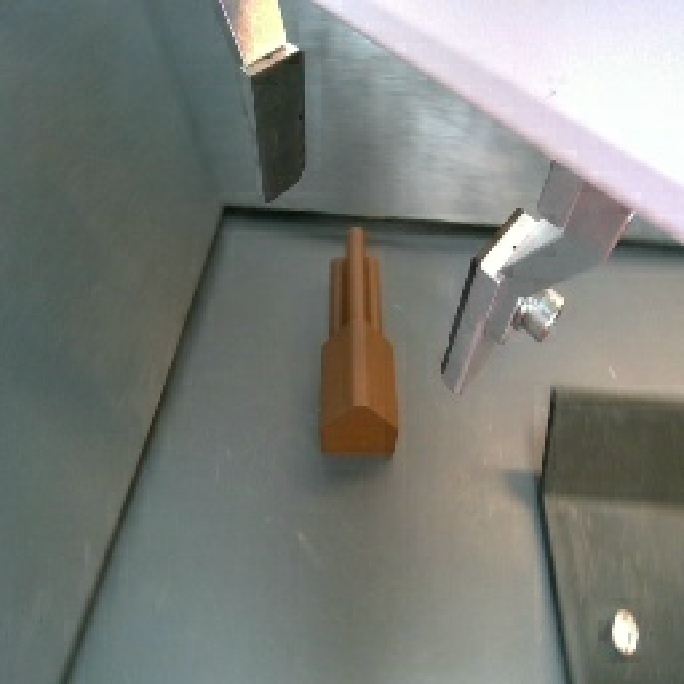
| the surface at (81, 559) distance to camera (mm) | 185 |
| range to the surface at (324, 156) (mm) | 299 |
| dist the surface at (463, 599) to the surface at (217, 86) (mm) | 291 |
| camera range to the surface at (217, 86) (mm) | 301 |
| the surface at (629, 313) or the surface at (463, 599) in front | surface at (463, 599) |
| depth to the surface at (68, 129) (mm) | 229 |
